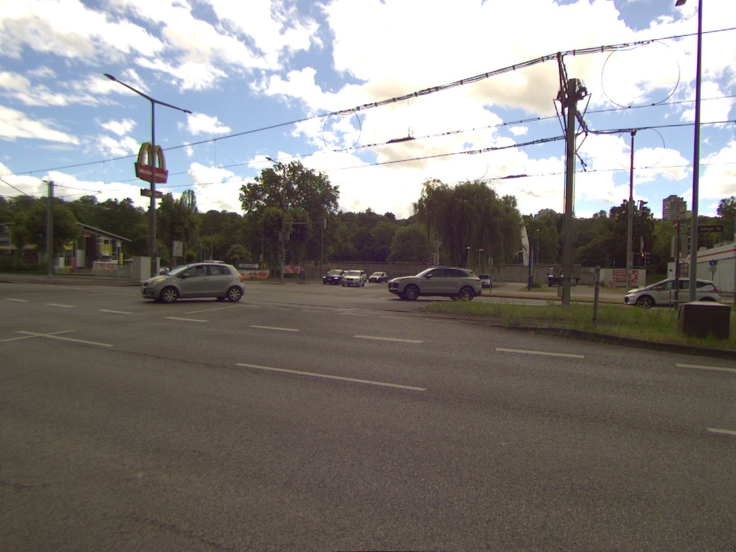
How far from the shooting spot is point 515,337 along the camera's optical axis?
9.51m

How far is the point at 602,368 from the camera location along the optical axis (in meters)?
6.76

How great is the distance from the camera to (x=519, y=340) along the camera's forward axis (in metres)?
9.14

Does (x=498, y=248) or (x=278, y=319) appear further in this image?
(x=498, y=248)

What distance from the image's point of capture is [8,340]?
27.9 feet

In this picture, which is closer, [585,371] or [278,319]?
[585,371]

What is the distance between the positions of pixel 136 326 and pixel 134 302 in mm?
6254

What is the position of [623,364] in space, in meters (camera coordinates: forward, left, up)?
(7.16, -4.14, -1.37)

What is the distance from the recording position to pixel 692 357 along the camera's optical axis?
756cm

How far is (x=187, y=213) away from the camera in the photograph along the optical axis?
177 feet

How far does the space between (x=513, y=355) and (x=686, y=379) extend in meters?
2.48

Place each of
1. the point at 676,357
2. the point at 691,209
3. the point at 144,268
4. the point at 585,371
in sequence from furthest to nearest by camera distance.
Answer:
the point at 144,268
the point at 691,209
the point at 676,357
the point at 585,371

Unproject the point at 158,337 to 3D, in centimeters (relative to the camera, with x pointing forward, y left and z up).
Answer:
(905, 412, -117)

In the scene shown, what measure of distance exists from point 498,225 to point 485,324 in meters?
50.8

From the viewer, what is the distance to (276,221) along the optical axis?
181 feet

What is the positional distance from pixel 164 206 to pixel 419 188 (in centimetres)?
3162

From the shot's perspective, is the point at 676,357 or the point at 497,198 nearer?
the point at 676,357

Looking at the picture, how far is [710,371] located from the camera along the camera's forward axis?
662 centimetres

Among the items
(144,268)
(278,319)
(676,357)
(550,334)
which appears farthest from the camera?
(144,268)

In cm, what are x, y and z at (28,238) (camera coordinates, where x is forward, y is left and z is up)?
(6155, 4472, 467)

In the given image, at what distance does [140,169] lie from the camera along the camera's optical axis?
53.2 m

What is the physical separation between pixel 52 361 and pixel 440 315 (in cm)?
934

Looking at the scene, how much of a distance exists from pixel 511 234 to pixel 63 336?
185ft
